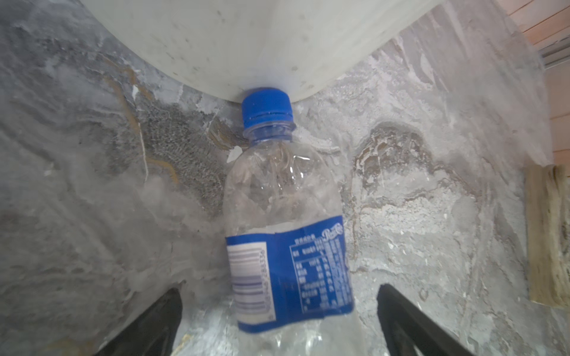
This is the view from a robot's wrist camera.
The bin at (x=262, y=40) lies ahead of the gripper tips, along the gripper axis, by 3.3 centimeters.
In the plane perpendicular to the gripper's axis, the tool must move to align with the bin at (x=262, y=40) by 0.5 centimeters left and 10.0 centimeters up.
